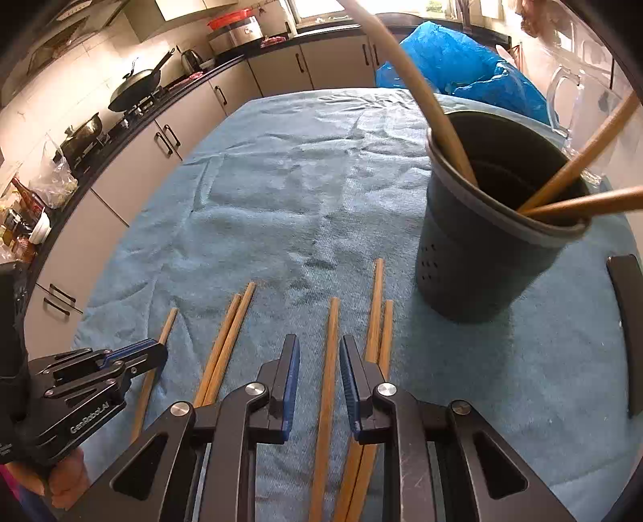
Q: Need the farther of the spot at (x=446, y=471) and the spot at (x=299, y=89) from the camera.
A: the spot at (x=299, y=89)
Q: Could you estimate how far the spot at (x=515, y=282) is from the camera? No need to be exact. Say it as you would aloud.
A: eighty-two millimetres
Q: In this image, is the spot at (x=358, y=90) over 170 millimetres away from the camera? Return a boolean.
A: true
Q: Give me the range from the camera to the spot at (x=432, y=119). No need to be exact. Say it as you would aloud.
A: seventy-three millimetres
Q: Looking at this photo, what's the depth of the spot at (x=197, y=97)? No need to be exact. Say it as you would aloud.
A: eight hundred forty-three millimetres
